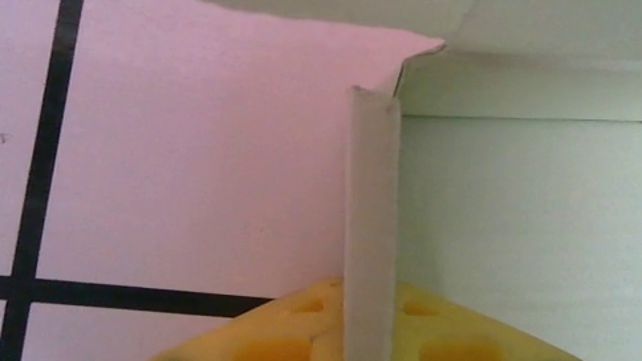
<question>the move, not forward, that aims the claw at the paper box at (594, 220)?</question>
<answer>4.3 centimeters right / 1.3 centimeters up</answer>
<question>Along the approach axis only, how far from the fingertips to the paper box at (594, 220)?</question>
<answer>0.9 centimeters</answer>
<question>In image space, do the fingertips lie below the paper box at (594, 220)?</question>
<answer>yes</answer>
